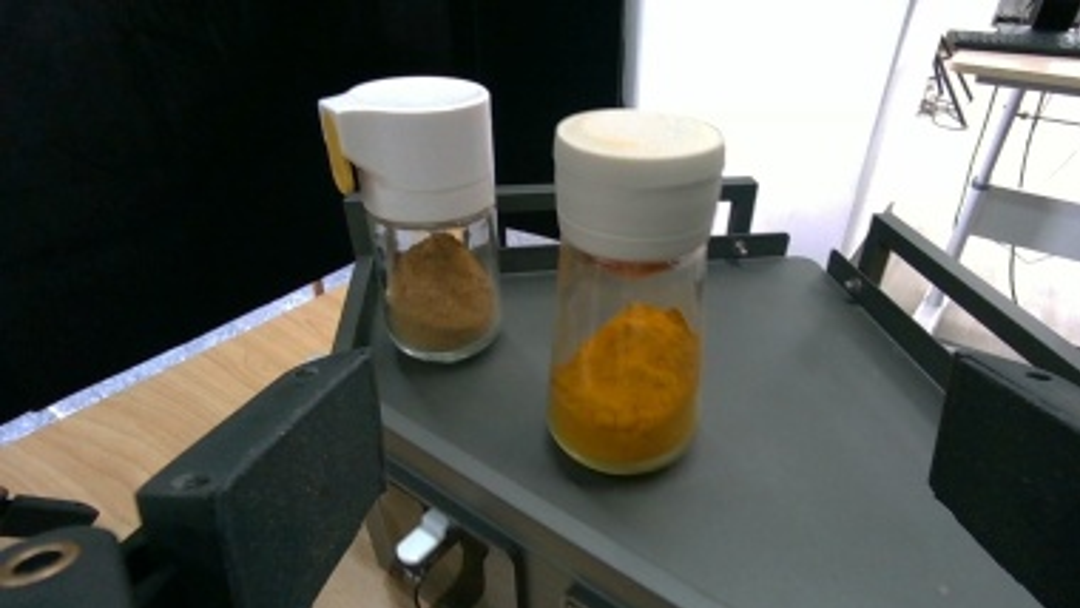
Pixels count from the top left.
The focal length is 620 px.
- The cream-lidded jar near (x=638, y=160) width?
- Approximately 0.052m.
- Can u tell how long the cream-lidded jar near (x=638, y=160) is
- About 0.133m.
- Could you estimate how far the cream-lidded jar near (x=638, y=160) is from the camera?
- Looks like 0.186m.
